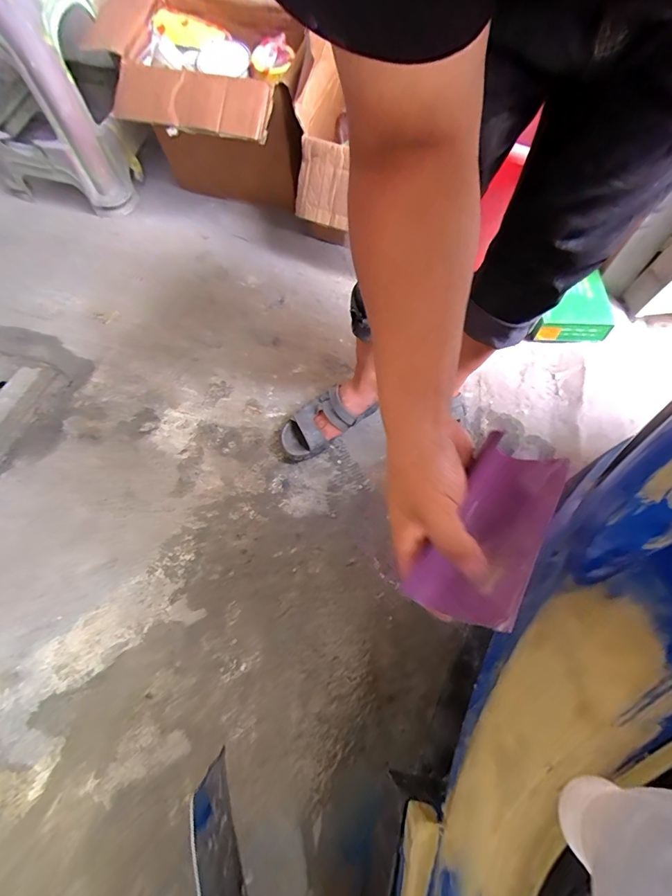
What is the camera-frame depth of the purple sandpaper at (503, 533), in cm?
30.5
